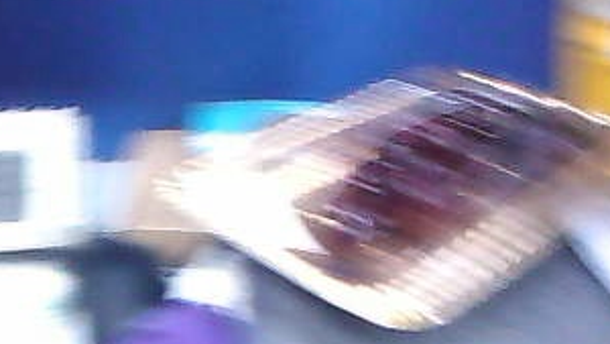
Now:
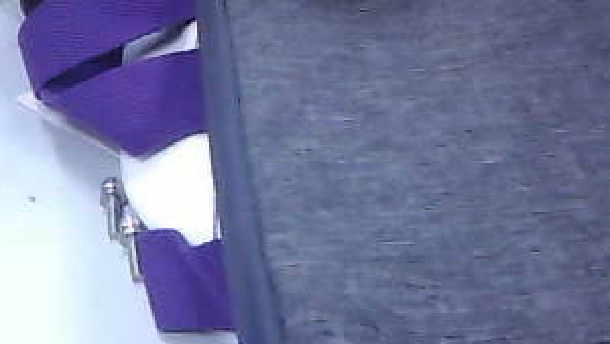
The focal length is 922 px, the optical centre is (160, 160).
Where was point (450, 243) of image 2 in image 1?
out of view
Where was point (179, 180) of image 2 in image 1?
out of view
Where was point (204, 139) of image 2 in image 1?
out of view
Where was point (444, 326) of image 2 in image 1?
out of view
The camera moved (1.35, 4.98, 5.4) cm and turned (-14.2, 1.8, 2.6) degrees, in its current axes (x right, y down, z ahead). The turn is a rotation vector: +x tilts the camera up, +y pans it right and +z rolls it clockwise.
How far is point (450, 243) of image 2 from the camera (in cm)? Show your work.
Match in image 1: out of view, so can't triangulate
Estimated depth ≈ 23.3 cm
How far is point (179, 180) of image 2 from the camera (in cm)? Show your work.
Match in image 1: out of view, so can't triangulate
Estimated depth ≈ 31.5 cm
